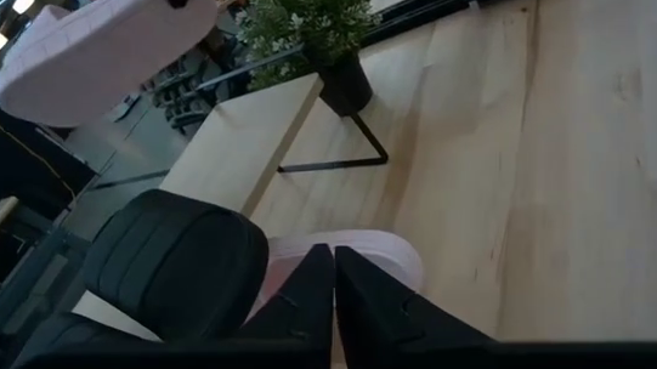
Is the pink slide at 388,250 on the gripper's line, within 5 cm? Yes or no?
no
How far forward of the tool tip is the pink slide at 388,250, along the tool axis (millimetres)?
185
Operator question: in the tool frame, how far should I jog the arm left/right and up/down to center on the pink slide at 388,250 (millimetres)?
61 right / 90 down
